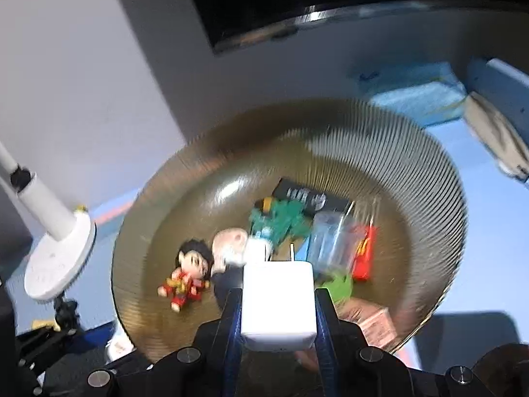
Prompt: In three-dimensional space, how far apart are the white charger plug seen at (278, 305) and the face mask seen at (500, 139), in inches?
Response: 13.4 in

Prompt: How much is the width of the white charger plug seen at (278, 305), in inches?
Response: 1.0 in

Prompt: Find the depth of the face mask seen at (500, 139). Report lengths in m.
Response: 0.272 m

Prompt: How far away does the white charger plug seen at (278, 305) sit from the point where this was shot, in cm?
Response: 10.5 cm

